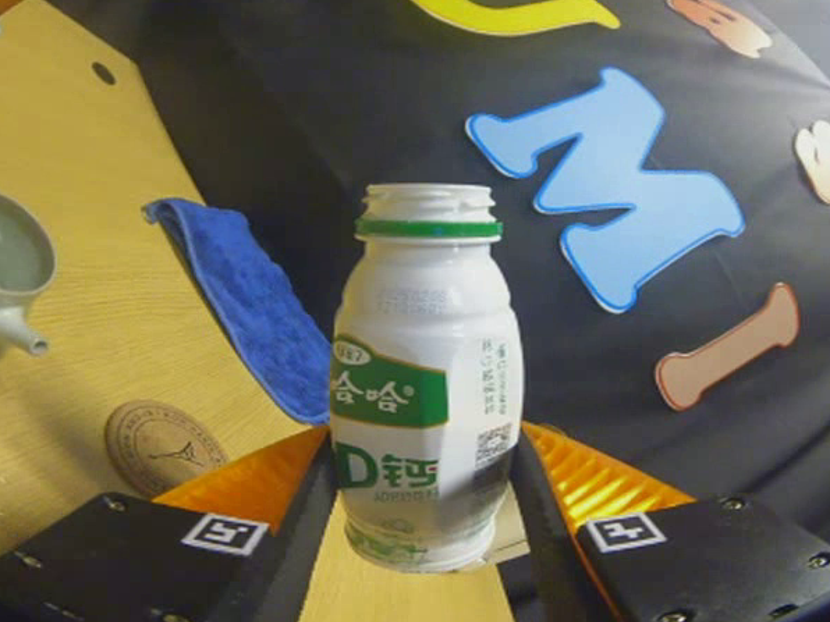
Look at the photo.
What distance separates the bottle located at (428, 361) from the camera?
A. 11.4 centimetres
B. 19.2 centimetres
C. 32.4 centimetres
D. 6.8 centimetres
A
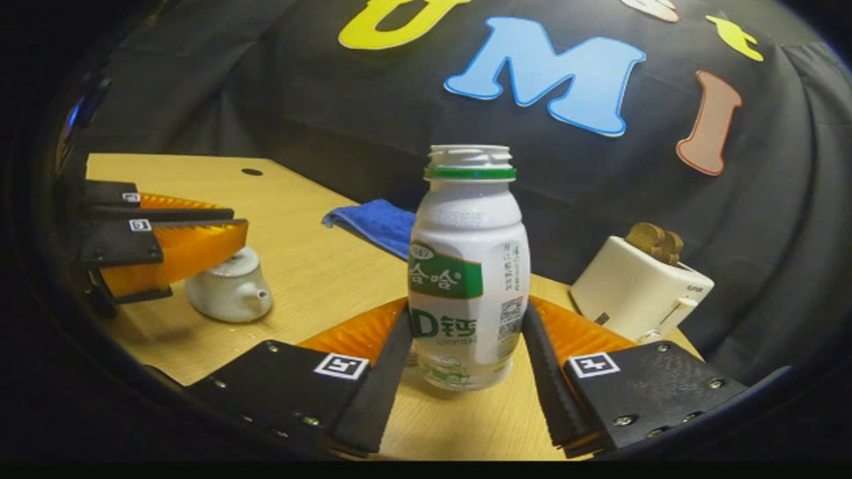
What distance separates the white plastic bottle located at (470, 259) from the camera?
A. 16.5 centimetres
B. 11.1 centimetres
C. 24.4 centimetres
B
